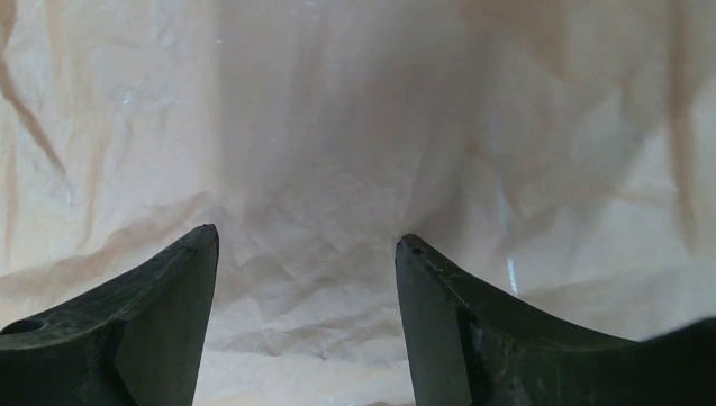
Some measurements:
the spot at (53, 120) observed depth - 15.8 centimetres
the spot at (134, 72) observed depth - 14.5 centimetres
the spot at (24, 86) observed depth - 15.4 centimetres
